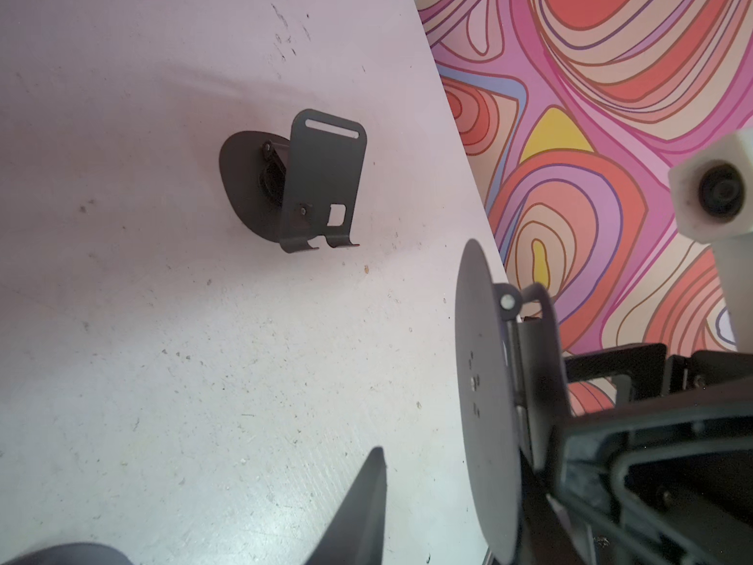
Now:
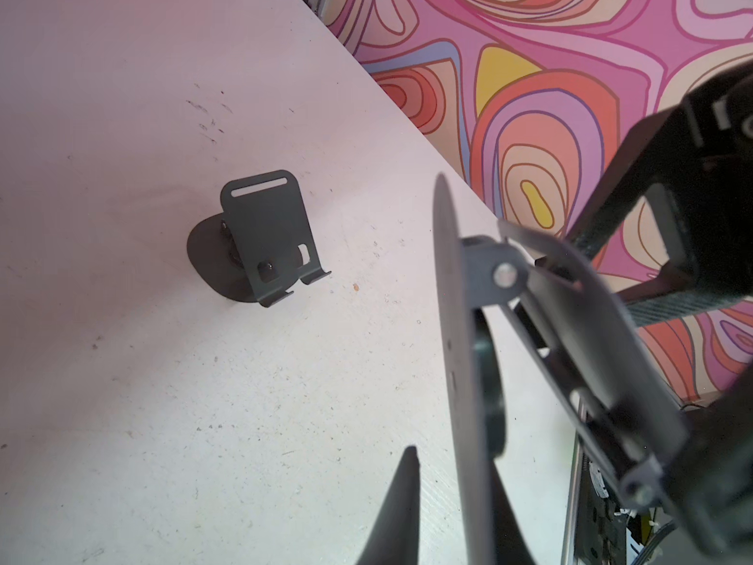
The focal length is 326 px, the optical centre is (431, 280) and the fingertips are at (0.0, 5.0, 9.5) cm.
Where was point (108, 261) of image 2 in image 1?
[129, 123]
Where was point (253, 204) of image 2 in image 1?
[316, 142]
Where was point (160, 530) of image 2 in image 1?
[79, 453]
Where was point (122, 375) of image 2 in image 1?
[102, 256]
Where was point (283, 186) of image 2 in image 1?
[352, 140]
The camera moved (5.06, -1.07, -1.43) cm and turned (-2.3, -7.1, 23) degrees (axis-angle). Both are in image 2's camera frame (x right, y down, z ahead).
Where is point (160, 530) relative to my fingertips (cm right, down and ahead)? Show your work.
Same point in image 1: (79, 453)
Lens distortion: small
Without the rotation = (79, 453) rotated by (2.3, 7.1, -23) degrees = (240, 521)
Shift in x = 240 - 160 = 80 px
Pixels from centre = 240 - 431 = -191 px
Depth = (focal length * move right - pixels from centre * move ahead) / shift = (326 * 5.06 - (-191) * (-1.43)) / 80 = (1649.56 - 273.13) / 80 = 1376.43 / 80 = 17.2 cm
Right of the camera ~ -14.4 cm
Down from the camera ~ 12.4 cm
Offset = (right, down, depth) - fingertips = (-14.4, 12.4, 17.2) - (0.0, 5.0, 9.5) = (-14.4, 7.4, 7.7) cm
Is that point where the fingertips would close? no
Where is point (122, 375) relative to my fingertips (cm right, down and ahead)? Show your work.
Same point in image 1: (102, 256)
Lens distortion: small
Without the rotation = (102, 256) rotated by (2.3, 7.1, -23) degrees = (187, 356)
Shift in x = 187 - 122 = 65 px
Pixels from centre = 187 - 431 = -244 px
Depth = (focal length * move right - pixels from centre * move ahead) / shift = (326 * 5.06 - (-244) * (-1.43)) / 65 = (1649.56 - 348.92) / 65 = 1300.64 / 65 = 20.0 cm
Right of the camera ~ -19.0 cm
Down from the camera ~ 5.5 cm
Offset = (right, down, depth) - fingertips = (-19.0, 5.5, 20.0) - (0.0, 5.0, 9.5) = (-19.0, 0.5, 10.5) cm
Is that point where the fingertips would close? no
